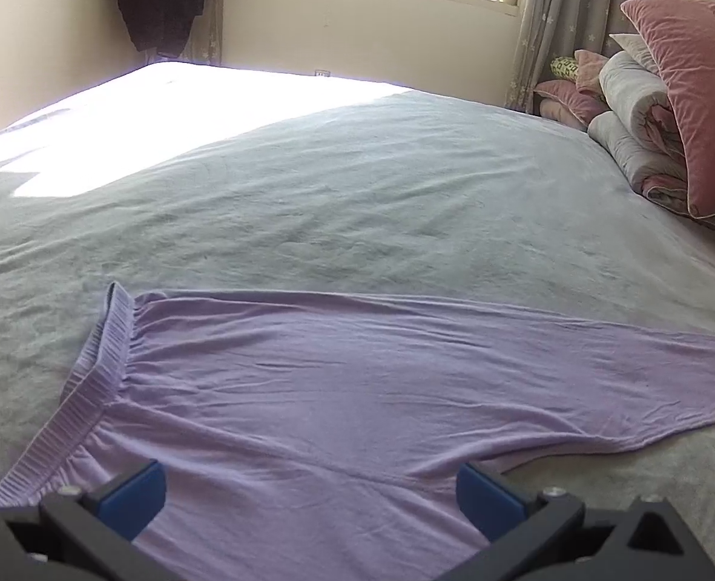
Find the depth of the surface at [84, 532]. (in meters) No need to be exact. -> 0.06 m
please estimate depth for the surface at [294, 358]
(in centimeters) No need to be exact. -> 30 cm
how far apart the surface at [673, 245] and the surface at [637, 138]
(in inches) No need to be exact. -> 16 in
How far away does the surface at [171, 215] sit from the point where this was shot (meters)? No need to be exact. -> 0.46 m
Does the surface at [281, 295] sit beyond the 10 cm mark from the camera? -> yep
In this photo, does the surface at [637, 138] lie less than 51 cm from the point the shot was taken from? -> nope
